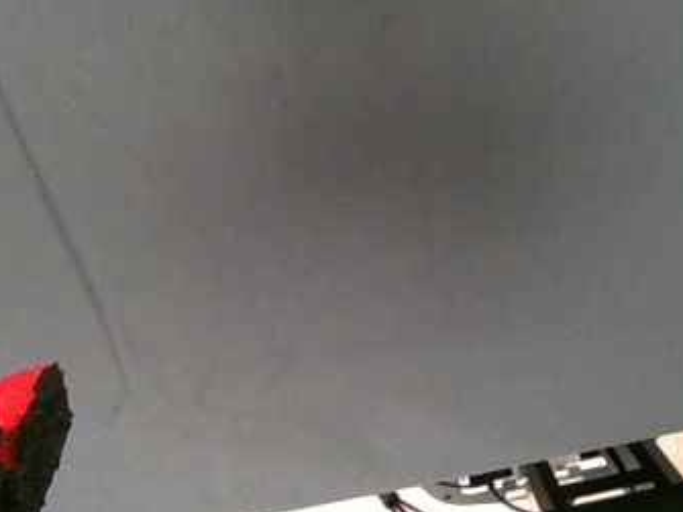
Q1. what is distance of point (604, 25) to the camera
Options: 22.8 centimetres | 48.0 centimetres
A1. 22.8 centimetres

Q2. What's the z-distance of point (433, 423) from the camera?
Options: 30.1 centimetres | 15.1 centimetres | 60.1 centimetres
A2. 30.1 centimetres

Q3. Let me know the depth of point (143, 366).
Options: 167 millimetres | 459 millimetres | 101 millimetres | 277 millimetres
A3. 277 millimetres

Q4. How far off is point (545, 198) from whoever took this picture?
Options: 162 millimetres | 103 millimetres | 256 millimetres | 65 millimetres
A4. 256 millimetres

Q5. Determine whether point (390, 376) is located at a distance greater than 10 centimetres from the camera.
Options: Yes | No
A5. Yes

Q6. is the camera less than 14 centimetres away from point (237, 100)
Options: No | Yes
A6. No

